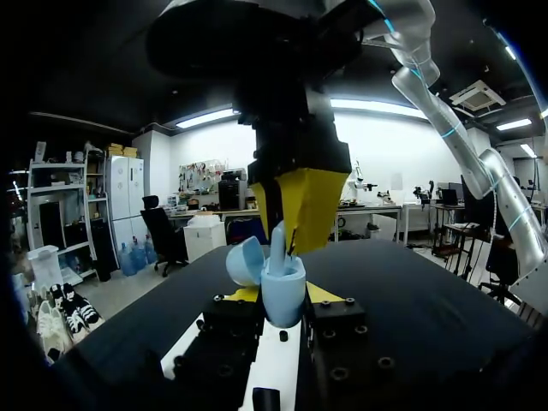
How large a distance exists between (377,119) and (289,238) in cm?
372.9

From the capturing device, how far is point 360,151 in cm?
288.8

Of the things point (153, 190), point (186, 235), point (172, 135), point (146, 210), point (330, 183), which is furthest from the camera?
point (172, 135)

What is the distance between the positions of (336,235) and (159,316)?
232.3cm

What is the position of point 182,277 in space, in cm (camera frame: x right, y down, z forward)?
(-26.2, 15.7, 38.4)

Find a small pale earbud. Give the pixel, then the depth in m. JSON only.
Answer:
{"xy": [278, 254], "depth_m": 0.087}

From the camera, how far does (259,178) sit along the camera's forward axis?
9.3 cm

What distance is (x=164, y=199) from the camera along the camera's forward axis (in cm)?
315.6

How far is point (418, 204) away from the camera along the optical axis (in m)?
2.306

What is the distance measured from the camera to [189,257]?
7.018ft

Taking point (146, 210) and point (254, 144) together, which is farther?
point (254, 144)

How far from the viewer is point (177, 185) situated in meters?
3.295

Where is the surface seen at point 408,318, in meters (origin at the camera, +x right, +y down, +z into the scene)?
(0.183, 0.155, 0.192)

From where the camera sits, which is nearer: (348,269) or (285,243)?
(285,243)

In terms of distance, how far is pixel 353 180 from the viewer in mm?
2654

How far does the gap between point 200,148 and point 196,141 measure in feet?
0.705

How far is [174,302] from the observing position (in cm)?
27.0

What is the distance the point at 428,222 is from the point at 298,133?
392.9 cm

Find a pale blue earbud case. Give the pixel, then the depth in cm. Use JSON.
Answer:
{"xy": [283, 296], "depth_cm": 7.9}
